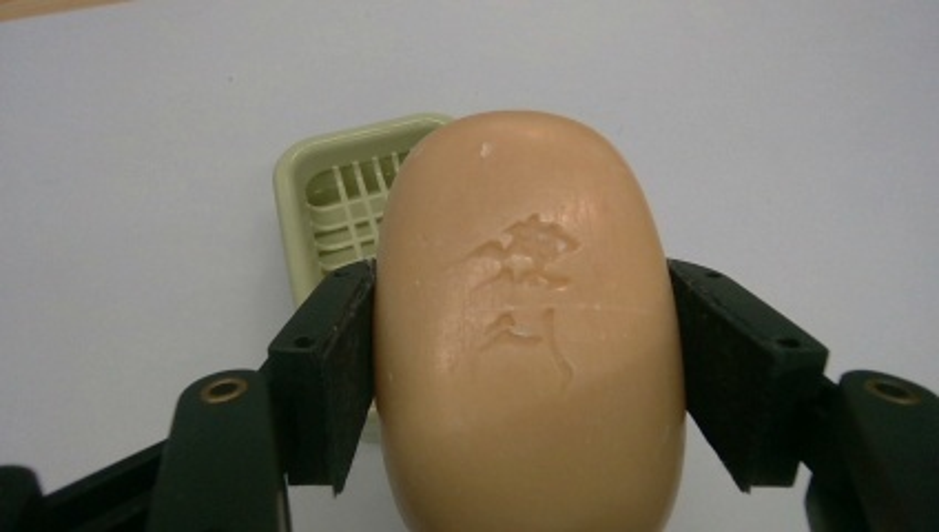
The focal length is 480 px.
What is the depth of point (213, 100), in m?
0.252
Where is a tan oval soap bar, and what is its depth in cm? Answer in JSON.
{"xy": [530, 357], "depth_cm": 7.3}
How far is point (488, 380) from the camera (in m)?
0.072
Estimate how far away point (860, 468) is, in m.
0.055
